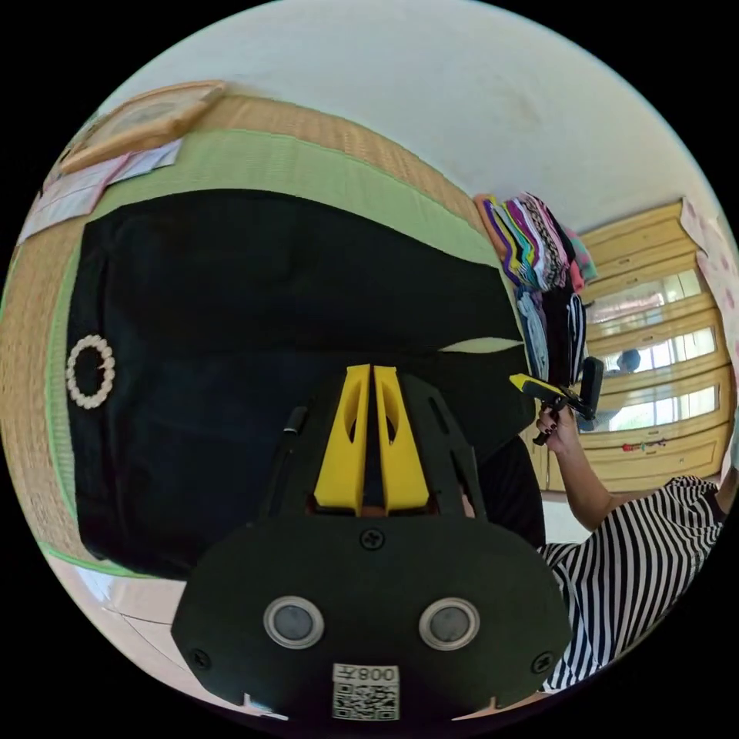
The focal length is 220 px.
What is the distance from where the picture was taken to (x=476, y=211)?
0.89 meters

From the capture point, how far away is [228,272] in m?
0.22

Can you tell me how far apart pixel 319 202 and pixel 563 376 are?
1.12 meters

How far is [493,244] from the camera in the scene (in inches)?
34.63

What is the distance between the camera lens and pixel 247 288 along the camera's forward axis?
0.776 ft

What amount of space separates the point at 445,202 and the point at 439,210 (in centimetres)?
11.9

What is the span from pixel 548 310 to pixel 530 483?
0.75 metres

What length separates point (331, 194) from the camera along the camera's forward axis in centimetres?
33.6

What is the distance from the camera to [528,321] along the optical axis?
0.84 meters

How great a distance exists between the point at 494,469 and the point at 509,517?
0.16m

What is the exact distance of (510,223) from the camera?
783mm

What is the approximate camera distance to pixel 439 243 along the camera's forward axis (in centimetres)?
56.8

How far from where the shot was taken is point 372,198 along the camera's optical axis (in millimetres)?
403

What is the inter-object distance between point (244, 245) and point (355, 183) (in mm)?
326

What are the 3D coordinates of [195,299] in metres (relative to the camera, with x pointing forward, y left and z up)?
(0.197, 0.213, 0.093)

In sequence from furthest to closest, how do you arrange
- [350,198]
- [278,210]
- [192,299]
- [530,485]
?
[530,485] → [350,198] → [278,210] → [192,299]

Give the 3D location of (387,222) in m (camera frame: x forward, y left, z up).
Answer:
(0.432, -0.032, 0.362)

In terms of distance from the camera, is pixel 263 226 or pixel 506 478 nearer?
pixel 263 226

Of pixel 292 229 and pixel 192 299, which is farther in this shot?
pixel 292 229

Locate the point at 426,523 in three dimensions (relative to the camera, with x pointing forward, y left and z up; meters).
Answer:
(0.050, -0.014, -0.040)

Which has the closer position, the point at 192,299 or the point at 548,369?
the point at 192,299

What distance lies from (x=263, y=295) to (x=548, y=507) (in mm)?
2783

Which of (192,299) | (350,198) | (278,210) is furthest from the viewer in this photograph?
(350,198)
